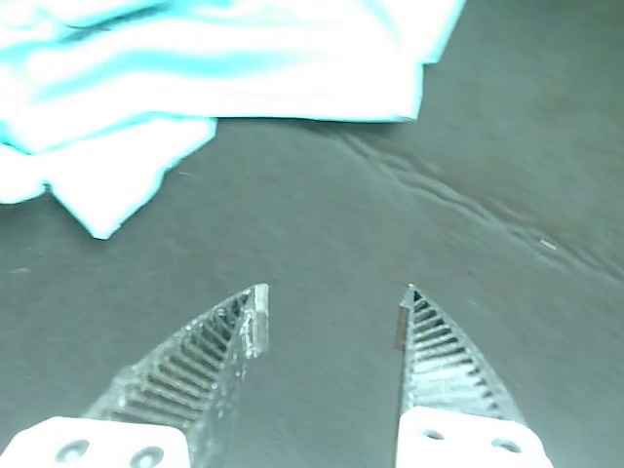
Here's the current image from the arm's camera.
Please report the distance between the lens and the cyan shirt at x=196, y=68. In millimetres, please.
~264 mm
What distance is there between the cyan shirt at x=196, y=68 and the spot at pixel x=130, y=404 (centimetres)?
~22.3 cm
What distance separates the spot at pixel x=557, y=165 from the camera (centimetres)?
~24.5 cm
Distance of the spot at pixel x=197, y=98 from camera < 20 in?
yes
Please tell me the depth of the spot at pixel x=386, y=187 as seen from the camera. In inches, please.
~10.0 in
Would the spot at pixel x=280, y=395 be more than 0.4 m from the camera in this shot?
no
